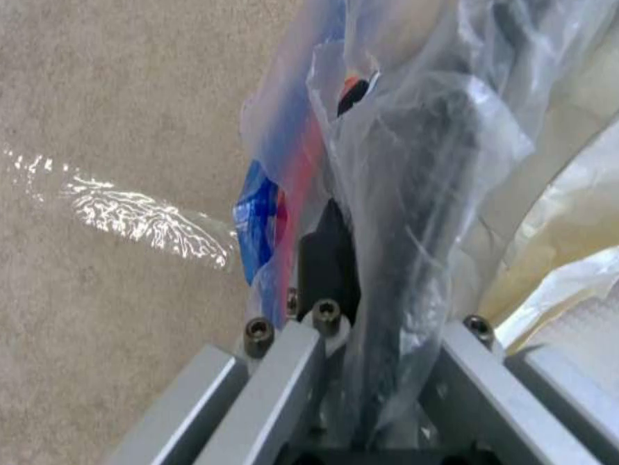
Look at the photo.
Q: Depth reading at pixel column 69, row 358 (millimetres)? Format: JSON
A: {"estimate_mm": 360}
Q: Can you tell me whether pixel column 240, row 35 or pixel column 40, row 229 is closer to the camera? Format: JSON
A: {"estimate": "pixel column 40, row 229"}
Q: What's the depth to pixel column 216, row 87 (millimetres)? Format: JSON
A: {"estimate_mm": 424}
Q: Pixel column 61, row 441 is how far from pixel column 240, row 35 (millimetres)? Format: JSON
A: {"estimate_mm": 401}
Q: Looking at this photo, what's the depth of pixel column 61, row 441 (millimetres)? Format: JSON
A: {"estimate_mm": 350}
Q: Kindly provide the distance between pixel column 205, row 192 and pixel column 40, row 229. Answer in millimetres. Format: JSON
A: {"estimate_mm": 176}
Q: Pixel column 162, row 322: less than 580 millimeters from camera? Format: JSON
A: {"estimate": true}
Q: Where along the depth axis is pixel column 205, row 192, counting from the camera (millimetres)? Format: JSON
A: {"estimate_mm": 408}
